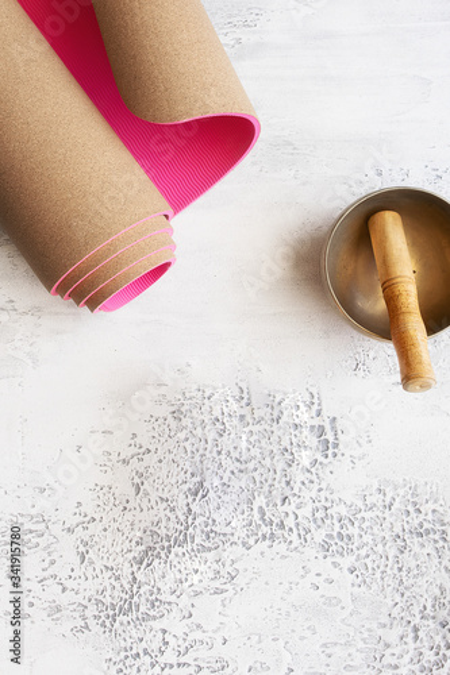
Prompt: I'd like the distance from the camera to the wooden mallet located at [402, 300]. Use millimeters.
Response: 854 mm

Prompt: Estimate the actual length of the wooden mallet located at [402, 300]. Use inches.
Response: 6.7 in

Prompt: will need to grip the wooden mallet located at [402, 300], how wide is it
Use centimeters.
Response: 2.8 cm

